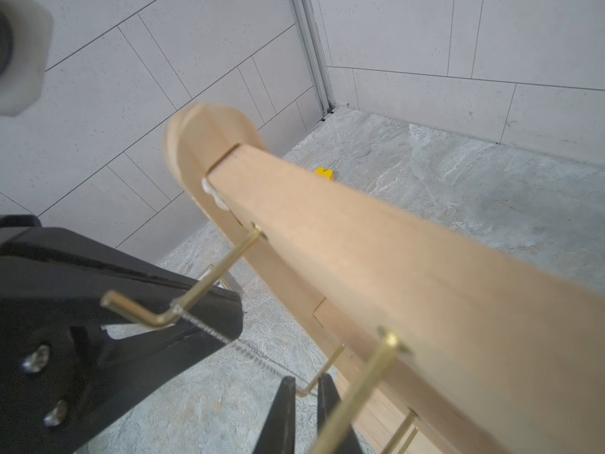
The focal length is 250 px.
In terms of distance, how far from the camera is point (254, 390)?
0.307 metres

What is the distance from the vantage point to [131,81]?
0.454 meters

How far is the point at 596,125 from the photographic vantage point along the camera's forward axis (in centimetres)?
31.5

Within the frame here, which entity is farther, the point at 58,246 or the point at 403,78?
the point at 403,78

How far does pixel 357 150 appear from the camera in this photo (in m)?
0.511

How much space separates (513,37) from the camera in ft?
1.074

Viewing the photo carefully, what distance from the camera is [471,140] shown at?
414 mm

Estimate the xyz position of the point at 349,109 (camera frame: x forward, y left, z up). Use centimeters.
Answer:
(61.3, -11.1, 25.7)

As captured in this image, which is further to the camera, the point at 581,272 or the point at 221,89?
the point at 221,89

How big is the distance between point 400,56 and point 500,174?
0.255m

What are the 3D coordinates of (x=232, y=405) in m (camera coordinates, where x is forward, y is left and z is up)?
(0.305, 0.086, -0.206)

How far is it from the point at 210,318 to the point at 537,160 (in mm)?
451

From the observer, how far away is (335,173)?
49.3cm

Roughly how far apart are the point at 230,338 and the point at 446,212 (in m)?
0.344

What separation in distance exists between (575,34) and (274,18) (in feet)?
1.578

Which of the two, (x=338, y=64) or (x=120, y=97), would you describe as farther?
(x=338, y=64)

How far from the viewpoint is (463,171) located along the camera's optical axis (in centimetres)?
38.6

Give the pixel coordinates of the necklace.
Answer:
[208,331]
